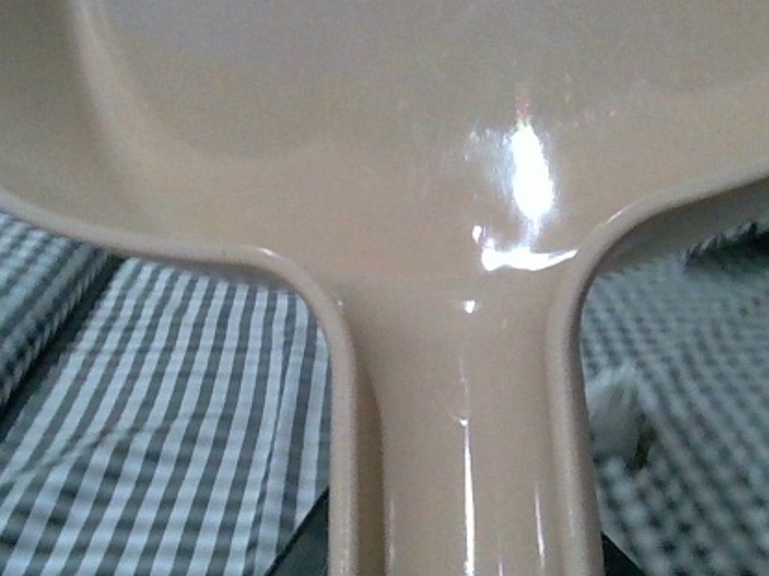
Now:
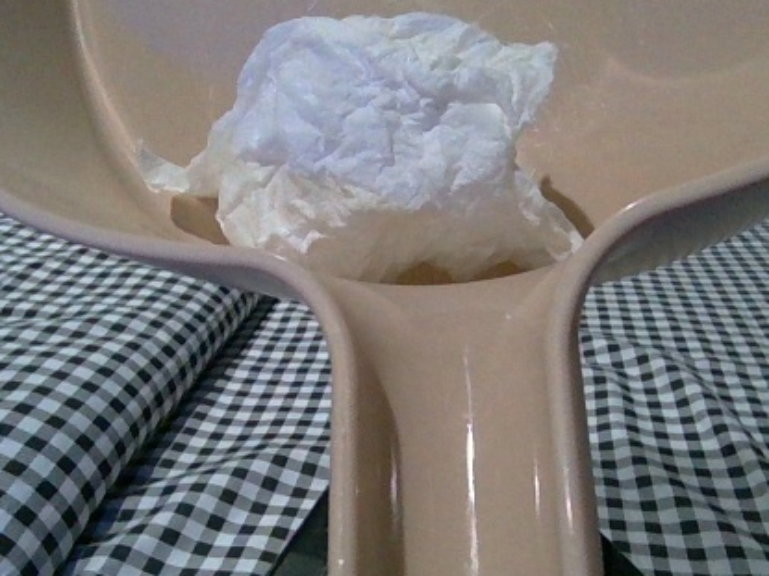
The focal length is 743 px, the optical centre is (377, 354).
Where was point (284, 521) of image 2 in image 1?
[129, 512]
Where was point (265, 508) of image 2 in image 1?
[109, 500]
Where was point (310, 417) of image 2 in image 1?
[152, 399]
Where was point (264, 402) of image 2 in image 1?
[103, 388]
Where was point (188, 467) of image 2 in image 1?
[23, 465]
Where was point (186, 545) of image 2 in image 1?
[27, 545]
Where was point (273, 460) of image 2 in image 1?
[115, 447]
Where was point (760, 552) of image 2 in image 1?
hidden
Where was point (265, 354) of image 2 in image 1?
[101, 337]
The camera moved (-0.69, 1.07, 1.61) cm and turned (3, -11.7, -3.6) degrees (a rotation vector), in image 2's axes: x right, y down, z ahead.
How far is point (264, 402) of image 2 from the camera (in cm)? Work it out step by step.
Match in image 1: (103, 388)
Lens distortion: small
With the camera's turn undone = (103, 388) rotated by (-3, 11.7, 3.6) degrees = (262, 413)
Shift in y = 413 - 402 = 11 px
Pixels from centre = 413 - 354 = 59 px
Depth = (focal length * move down - pixels from centre * move ahead) / shift = (743 * 1.07 - 59 * 1.61) / 11 = (795.01 - 94.99) / 11 = 700.02 / 11 = 63.6 cm
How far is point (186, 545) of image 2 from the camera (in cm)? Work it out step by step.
Match in image 1: (27, 545)
Lens distortion: small
With the camera's turn undone = (27, 545) rotated by (-3, 11.7, 3.6) degrees = (183, 555)
Shift in y = 555 - 545 = 10 px
Pixels from centre = 555 - 354 = 201 px
Depth = (focal length * move down - pixels from centre * move ahead) / shift = (743 * 1.07 - 201 * 1.61) / 10 = (795.01 - 323.61) / 10 = 471.4 / 10 = 47.1 cm
